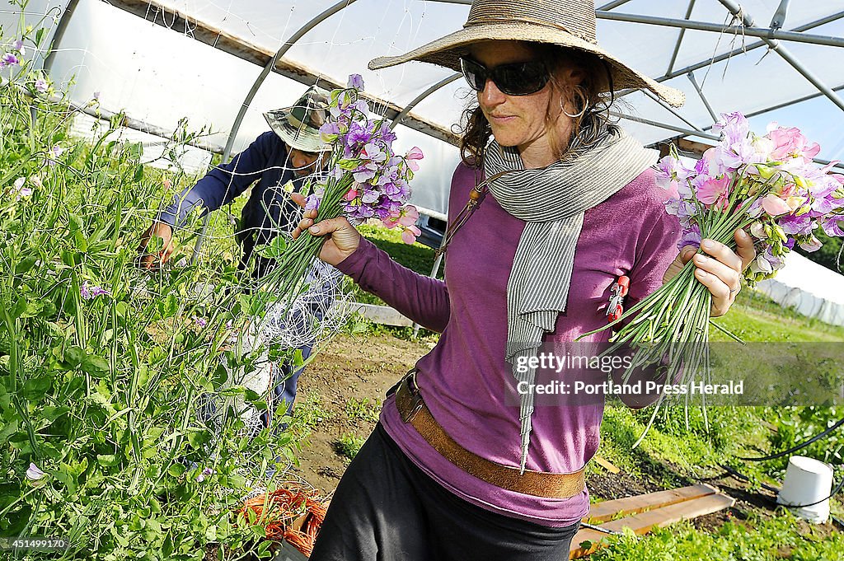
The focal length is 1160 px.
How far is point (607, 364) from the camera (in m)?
2.19
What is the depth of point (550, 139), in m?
2.25
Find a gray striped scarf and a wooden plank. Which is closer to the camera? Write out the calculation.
Gray striped scarf: pixel (552, 237), depth ≈ 217.8 cm
Wooden plank: pixel (648, 521), depth ≈ 422.9 cm
Compare the depths: 217.8 < 422.9
Closer to the camera: gray striped scarf
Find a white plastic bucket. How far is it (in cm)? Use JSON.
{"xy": [807, 488], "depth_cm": 492.1}
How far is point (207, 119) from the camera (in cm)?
478.3
